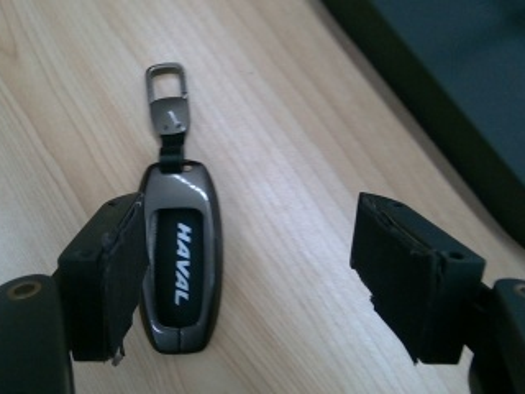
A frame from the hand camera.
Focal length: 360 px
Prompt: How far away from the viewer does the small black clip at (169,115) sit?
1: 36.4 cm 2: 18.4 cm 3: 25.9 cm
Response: 2

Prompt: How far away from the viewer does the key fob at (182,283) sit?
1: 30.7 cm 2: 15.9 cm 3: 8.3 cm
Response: 2

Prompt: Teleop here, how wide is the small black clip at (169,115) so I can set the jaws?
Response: 1.9 cm

